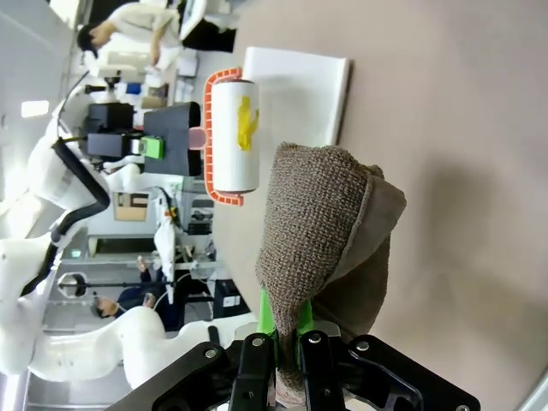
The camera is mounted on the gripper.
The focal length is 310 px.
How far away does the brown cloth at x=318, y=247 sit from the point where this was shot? 0.115 m.
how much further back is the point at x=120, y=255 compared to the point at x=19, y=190 1.674 m.
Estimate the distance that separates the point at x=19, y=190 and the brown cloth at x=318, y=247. 3.925 m.
